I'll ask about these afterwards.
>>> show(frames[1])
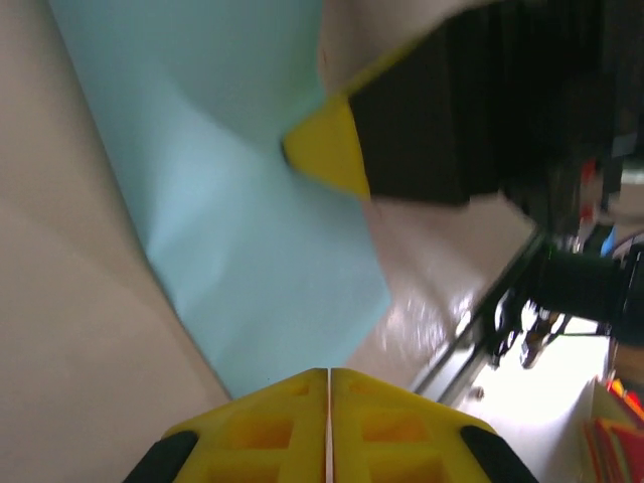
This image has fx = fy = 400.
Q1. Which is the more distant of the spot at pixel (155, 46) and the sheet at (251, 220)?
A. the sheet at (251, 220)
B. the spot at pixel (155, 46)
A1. A.

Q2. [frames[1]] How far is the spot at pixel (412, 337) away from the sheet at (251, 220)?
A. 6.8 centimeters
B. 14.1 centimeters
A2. B.

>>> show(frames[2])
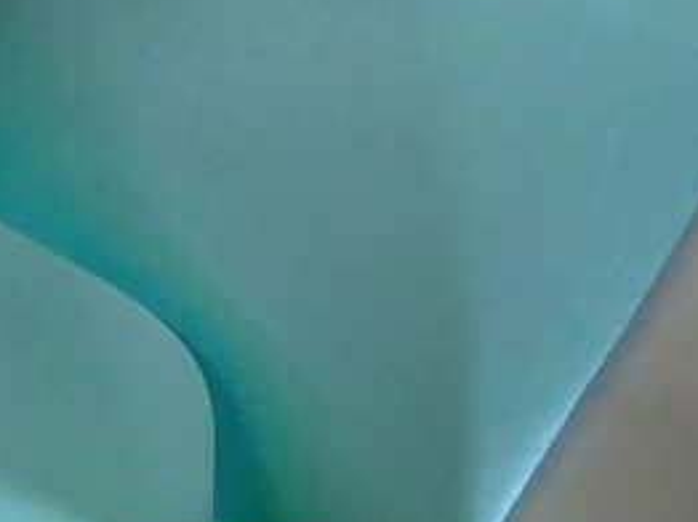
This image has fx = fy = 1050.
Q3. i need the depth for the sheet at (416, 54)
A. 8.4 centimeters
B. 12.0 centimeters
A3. A.

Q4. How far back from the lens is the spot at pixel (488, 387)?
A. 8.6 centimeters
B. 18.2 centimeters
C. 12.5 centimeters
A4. A.

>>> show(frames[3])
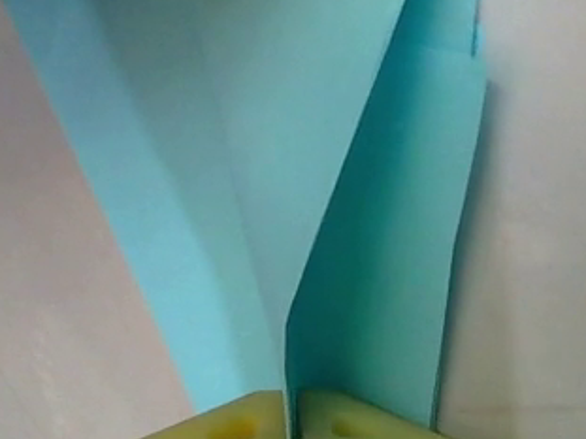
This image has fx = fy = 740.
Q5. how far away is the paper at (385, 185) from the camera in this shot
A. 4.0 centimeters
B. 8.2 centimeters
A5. B.

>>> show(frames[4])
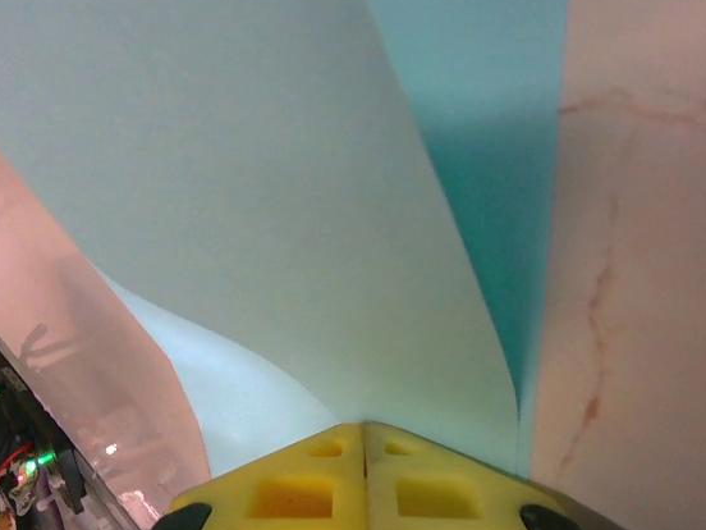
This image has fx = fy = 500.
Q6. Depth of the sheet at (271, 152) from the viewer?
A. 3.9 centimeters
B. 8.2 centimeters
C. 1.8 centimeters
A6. B.

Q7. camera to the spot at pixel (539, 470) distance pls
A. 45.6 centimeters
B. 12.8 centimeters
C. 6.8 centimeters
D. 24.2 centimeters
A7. C.

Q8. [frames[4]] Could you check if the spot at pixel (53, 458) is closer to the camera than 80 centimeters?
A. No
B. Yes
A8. B.

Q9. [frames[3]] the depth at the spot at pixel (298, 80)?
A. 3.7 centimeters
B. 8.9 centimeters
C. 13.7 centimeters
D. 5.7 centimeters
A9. B.

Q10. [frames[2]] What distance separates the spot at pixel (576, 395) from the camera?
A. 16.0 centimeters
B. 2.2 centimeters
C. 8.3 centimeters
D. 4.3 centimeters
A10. C.

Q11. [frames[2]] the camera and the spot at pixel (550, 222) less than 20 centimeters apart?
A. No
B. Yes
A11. B.

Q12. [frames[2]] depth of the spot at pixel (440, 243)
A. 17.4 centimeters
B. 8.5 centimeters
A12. B.

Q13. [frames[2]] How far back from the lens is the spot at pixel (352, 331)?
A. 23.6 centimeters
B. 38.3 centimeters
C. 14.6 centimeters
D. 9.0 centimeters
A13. D.

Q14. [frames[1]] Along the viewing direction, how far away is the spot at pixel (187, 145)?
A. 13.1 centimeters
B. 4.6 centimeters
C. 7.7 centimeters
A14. A.

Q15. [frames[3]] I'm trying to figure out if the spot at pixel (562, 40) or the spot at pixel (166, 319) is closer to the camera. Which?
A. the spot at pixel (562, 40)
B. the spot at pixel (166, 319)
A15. A.

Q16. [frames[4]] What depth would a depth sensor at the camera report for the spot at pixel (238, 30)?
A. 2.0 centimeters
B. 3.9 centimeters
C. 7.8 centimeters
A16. C.

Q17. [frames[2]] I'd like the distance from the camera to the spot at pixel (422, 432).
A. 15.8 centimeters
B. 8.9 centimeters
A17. B.

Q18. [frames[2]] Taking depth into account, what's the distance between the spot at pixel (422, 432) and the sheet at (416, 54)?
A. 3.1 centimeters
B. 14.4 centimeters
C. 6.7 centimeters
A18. A.

